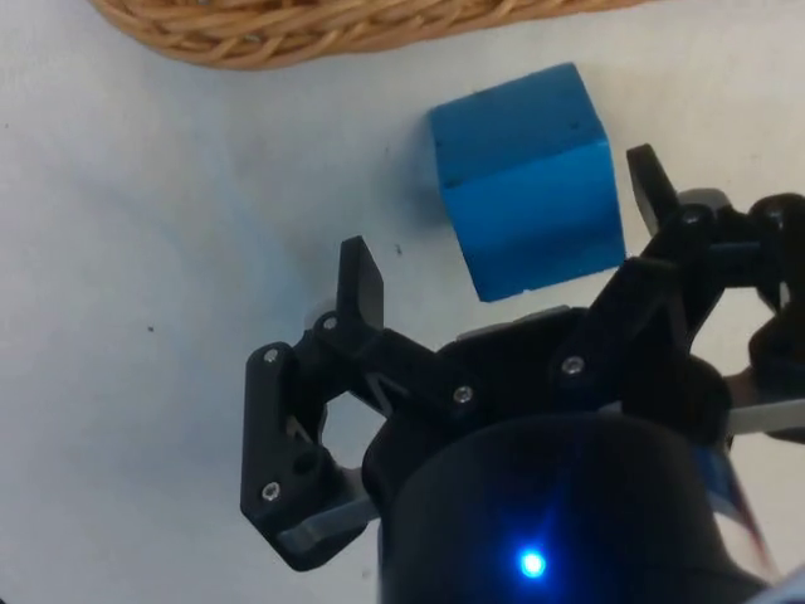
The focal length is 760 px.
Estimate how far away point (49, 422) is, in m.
0.361
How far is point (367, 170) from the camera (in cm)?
27.6
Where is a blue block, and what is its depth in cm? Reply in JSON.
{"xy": [530, 179], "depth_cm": 22.2}
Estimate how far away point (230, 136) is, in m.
0.265
